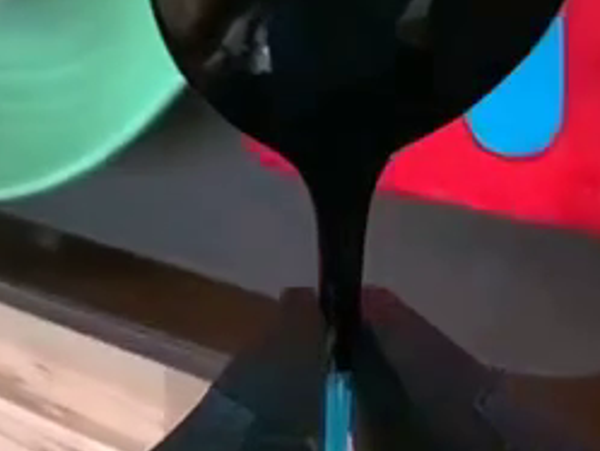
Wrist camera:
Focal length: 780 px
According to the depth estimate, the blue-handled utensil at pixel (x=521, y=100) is 176 millimetres from the camera.
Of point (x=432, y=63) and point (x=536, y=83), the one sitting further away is point (x=536, y=83).
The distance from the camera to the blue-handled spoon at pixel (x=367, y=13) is 87 millimetres.
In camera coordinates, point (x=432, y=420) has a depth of 68 millimetres.
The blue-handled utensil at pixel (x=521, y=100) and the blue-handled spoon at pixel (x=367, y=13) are 98 millimetres apart.
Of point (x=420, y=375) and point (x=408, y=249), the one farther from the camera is point (x=408, y=249).
